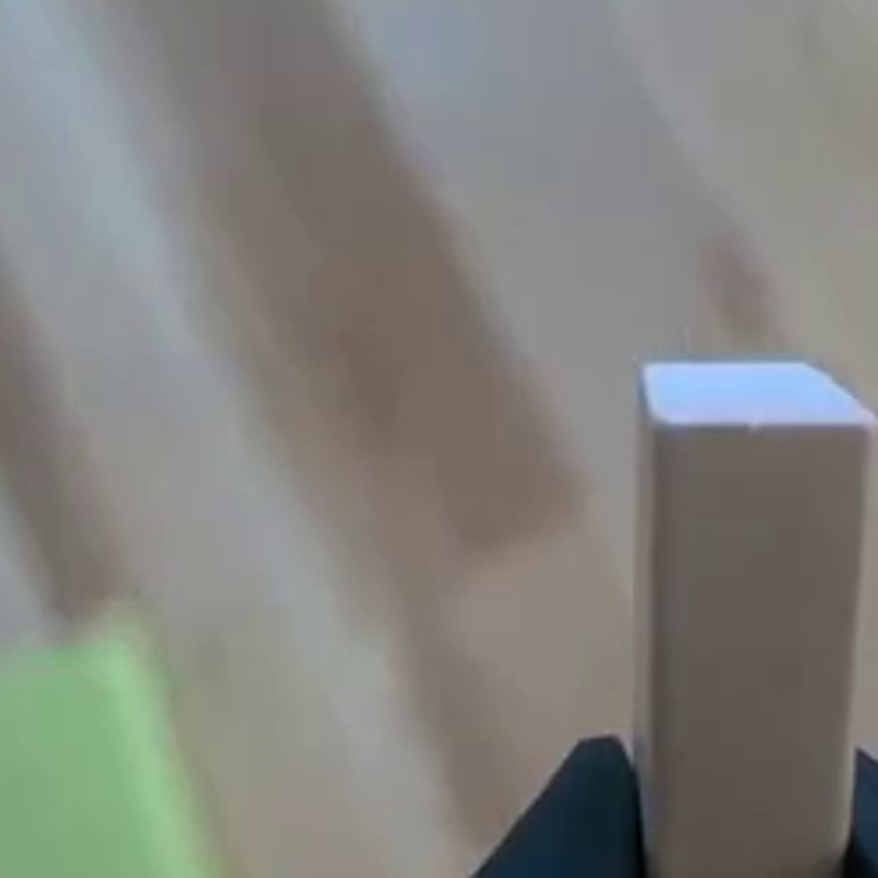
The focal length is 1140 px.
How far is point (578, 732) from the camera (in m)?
0.187
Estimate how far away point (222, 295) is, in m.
0.191
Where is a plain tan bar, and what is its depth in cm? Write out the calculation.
Location: (753, 627)
Edges: (637, 765), (850, 769)
Apparent size = sqrt((850 - 637)**2 + (769 - 765)**2) = 213 px
Physical size ~ 1.5 cm
Distance from the camera = focal length * physical size / apparent size = 1140 * 1.5 / 213 = 8.0 cm
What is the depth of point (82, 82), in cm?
19.4
